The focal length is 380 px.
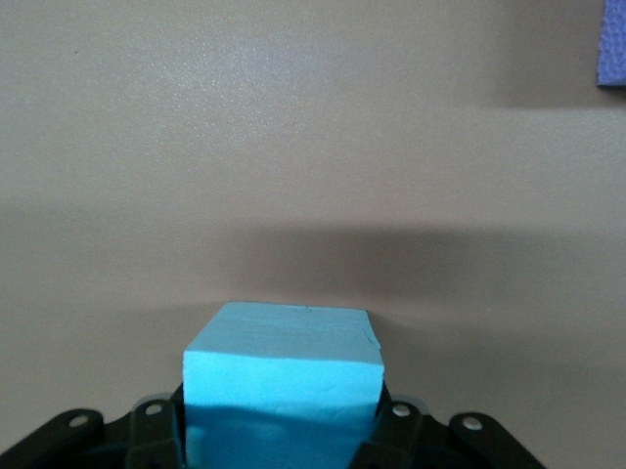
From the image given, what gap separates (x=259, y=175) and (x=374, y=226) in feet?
0.179

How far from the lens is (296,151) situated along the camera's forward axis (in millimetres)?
162

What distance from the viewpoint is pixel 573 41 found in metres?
0.150

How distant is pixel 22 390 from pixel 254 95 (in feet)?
0.600

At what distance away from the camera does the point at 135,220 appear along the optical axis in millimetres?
170

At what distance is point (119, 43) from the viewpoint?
0.157 m

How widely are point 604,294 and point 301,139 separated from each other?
0.151 m

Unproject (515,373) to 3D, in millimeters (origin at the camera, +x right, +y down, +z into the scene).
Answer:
(93, 64, 175)

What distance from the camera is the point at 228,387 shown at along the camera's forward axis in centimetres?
11.5

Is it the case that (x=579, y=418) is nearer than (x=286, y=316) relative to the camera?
No

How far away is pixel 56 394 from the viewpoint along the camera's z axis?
18.6 centimetres

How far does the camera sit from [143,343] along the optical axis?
179mm

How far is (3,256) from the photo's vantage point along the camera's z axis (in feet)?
0.573

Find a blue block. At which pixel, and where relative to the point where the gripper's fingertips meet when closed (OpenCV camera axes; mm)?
(282, 386), offset (1, -14, -49)

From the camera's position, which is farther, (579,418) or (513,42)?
(579,418)

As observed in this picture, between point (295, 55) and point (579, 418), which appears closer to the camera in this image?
point (295, 55)

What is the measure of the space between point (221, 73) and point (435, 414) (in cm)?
18.3

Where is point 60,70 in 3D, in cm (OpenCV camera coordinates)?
(-10.9, -7.1, 16.0)
